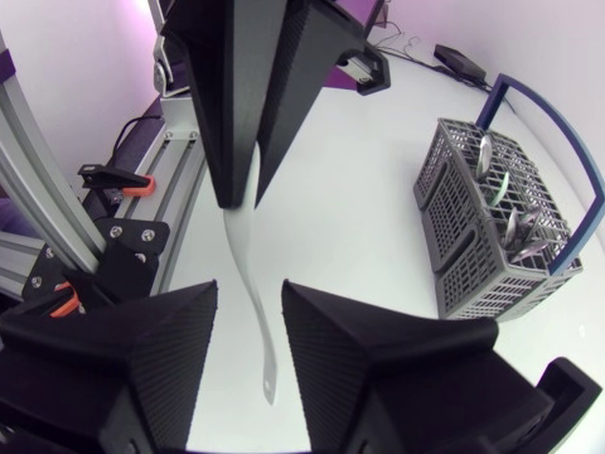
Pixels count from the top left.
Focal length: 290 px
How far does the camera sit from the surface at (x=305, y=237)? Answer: 13.1 inches
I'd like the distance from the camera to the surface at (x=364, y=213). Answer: 14.3 inches
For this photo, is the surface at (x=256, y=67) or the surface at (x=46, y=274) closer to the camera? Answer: The surface at (x=256, y=67)
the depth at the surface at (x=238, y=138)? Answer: 3.1 inches
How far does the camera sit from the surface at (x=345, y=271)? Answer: 12.2 inches
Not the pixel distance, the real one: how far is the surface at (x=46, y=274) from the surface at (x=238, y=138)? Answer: 11.4 inches
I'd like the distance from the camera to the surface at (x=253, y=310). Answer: 10.7 inches
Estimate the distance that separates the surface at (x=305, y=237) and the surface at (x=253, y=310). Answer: 4.2 inches
